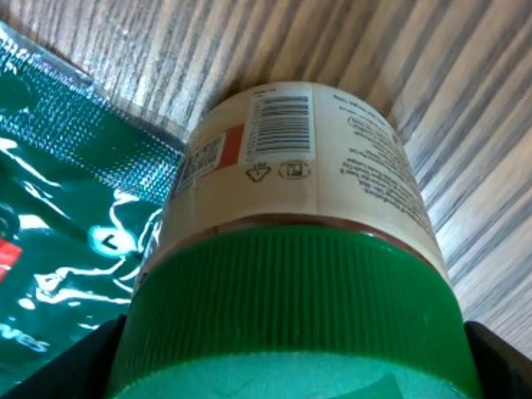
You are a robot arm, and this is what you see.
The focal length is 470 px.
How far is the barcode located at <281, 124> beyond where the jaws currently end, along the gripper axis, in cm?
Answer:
Approximately 2.7 cm.
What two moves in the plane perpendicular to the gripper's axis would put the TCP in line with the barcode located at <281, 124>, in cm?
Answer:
0.3 cm to the left and 3.8 cm up to line up with the barcode located at <281, 124>.
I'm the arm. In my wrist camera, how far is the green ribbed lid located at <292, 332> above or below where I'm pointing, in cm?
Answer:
Offset is 2.5 cm up.
